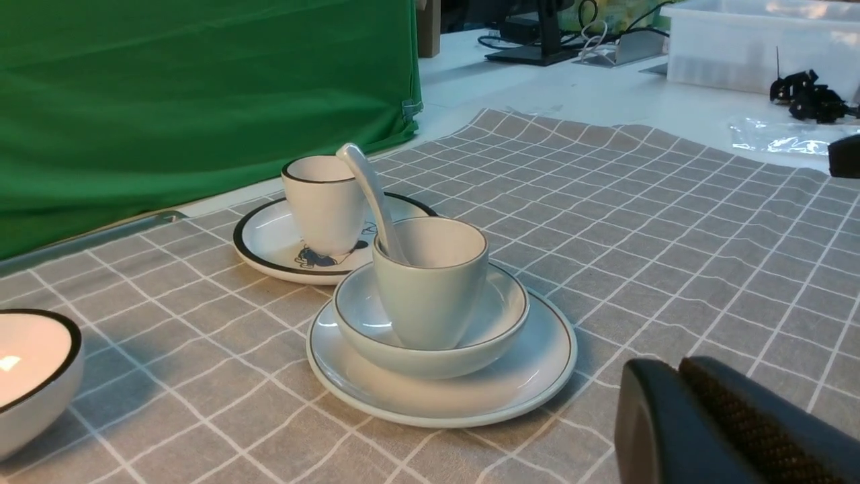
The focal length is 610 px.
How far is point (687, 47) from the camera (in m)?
1.271
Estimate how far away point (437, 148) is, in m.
0.868
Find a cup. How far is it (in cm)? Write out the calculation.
Pixel: (431, 290)
Endpoints: (377, 283), (484, 283)
Size in the image = 484 − 377 = 107 px
Physical size ≈ 6.7 cm
Distance from the camera = focal length × physical size / size in the image = 610 × 6.7 / 107 = 38.2 cm
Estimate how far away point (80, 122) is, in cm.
56.6
